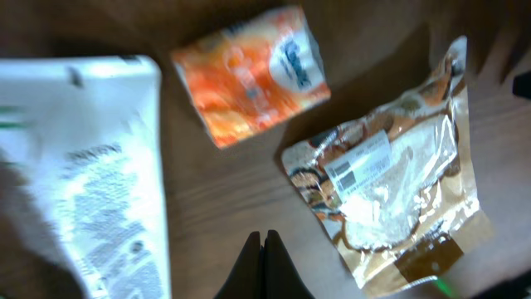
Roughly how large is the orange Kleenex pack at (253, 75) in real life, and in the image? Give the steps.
True span ≈ 7.3 cm
Endpoints: (193, 102), (317, 48)
Span in pixels = √((317 - 193)² + (102 - 48)²) = 135 px
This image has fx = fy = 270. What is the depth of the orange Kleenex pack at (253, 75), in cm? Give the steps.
Distance = focal length · true span / span in pixels = 270 · 7.3 / 135 = 14.6 cm
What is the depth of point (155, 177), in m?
0.155
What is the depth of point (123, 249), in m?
0.146
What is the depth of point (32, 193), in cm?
11.4
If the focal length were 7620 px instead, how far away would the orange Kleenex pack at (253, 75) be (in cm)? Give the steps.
Distance = focal length · true span / span in pixels = 7620 · 7.3 / 135 = 412.0 cm
